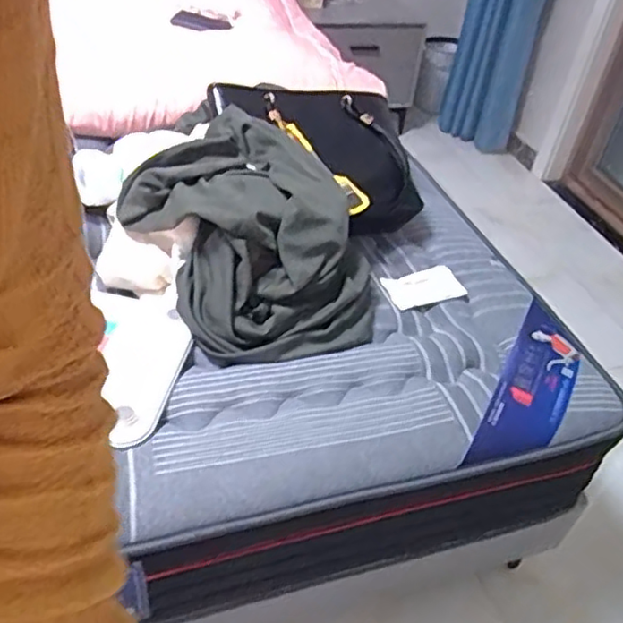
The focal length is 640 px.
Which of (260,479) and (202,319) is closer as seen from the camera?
(260,479)

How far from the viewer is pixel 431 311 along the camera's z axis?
40.54 inches

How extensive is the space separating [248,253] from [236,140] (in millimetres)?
213

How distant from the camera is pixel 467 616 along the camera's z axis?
1.15 m

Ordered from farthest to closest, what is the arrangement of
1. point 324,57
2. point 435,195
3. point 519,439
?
point 324,57 → point 435,195 → point 519,439

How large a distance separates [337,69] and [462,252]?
61.2 centimetres

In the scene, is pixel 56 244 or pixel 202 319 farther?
pixel 202 319

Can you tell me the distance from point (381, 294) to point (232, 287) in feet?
0.87

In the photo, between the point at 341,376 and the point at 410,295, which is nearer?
the point at 341,376

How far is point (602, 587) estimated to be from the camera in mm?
1166

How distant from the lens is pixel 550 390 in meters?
0.90

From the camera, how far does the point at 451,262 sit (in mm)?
1124

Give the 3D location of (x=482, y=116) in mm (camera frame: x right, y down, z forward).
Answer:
(746, -848, 2770)

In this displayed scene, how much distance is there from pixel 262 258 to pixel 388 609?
69.9cm

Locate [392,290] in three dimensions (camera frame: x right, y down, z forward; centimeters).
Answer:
(13.4, -3.5, 105.5)

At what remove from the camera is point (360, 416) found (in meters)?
0.85

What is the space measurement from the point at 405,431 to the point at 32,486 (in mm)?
611

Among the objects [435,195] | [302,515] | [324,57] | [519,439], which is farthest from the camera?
[324,57]

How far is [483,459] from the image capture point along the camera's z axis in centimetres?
83.0

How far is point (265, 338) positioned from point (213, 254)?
13.9 centimetres

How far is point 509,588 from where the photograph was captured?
1.17 m

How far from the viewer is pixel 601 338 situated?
174.6 centimetres

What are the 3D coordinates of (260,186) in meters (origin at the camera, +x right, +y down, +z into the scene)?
(-0.074, -0.180, 0.919)
